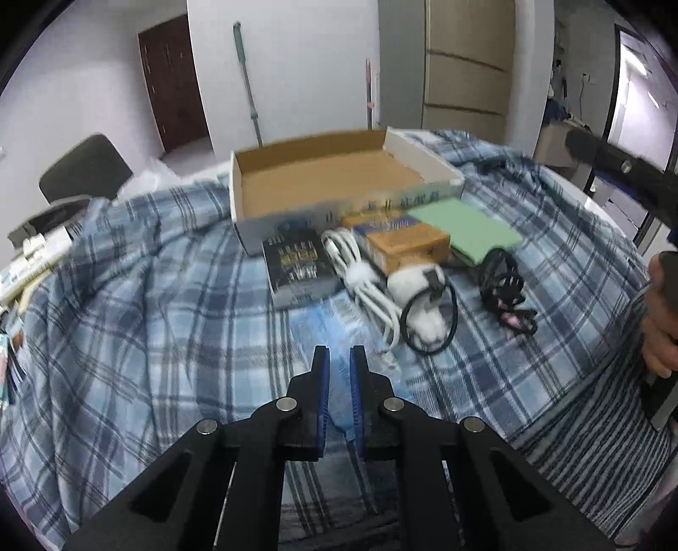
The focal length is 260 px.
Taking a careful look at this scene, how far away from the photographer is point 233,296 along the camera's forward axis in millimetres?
202

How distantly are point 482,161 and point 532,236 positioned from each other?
16.2cm

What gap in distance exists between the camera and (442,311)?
0.183 meters

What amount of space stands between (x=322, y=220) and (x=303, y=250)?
0.039 metres

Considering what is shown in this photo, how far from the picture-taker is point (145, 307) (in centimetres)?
18.9

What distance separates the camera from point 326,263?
19.3cm

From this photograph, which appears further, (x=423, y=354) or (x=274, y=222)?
(x=274, y=222)

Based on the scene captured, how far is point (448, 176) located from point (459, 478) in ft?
0.975

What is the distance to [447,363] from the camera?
15.6cm

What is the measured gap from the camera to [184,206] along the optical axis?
0.844 ft

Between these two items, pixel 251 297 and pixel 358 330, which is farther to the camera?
pixel 251 297

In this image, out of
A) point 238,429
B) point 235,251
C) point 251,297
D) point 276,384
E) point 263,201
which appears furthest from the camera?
point 263,201

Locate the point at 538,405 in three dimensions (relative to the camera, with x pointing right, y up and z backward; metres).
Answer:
(0.138, -0.082, -0.126)

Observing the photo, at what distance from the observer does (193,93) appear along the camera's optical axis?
2.401m

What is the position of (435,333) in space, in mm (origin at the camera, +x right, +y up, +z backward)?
(61, -30, -155)

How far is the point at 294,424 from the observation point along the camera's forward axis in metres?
0.071

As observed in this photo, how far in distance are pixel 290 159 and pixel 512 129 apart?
1.507 metres
